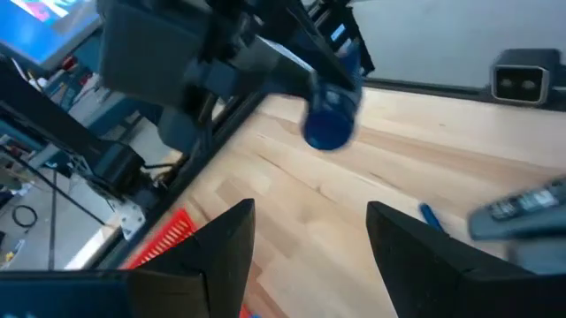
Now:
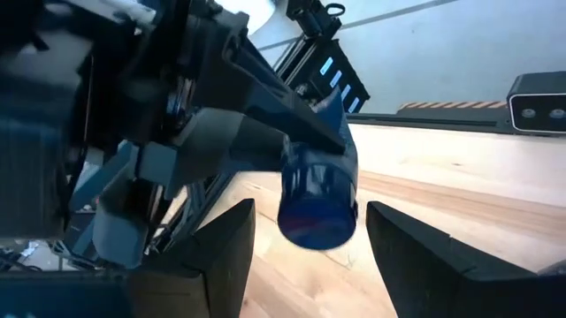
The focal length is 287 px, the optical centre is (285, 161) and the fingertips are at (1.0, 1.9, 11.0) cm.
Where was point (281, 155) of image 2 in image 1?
[307, 83]
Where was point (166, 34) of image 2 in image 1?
out of view
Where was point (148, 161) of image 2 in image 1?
[212, 74]
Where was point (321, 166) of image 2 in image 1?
[336, 94]
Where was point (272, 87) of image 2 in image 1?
[309, 32]
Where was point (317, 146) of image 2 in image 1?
[334, 81]
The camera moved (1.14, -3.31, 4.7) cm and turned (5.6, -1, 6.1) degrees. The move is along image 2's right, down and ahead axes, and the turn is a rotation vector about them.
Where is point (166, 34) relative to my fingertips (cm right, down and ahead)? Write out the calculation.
Match in image 1: out of view, so can't triangulate
Depth ≈ 10.8 cm
Right of the camera = (x − centre x) × depth ÷ focal length = (166 − 285) × 10.8 ÷ 287 = -4.5 cm
Down from the camera = (y − centre y) × depth ÷ focal length = (34 − 161) × 10.8 ÷ 287 = -4.8 cm
Offset = (right, down, depth) − fingertips = (-4.5, -4.8, 10.8) − (1.0, 1.9, 11.0) = (-5.5, -6.7, -0.2) cm
Is that point where the fingertips would close? no
